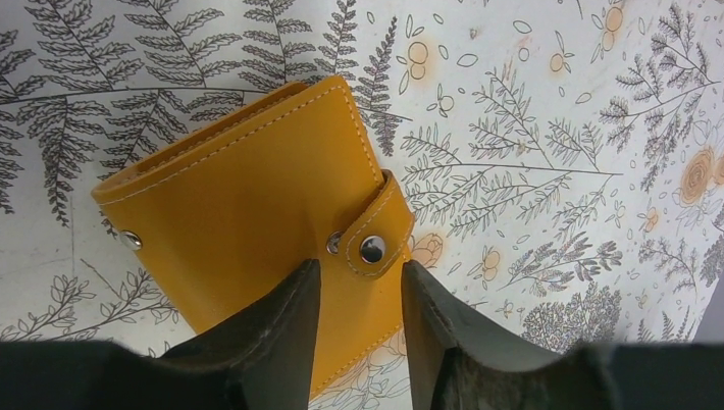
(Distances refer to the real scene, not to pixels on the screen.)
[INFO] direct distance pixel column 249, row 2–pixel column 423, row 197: 3.9 inches
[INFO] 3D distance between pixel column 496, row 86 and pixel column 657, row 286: 9.3 inches
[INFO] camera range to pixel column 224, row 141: 4.8 inches
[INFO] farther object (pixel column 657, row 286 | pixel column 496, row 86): Pixel column 657, row 286
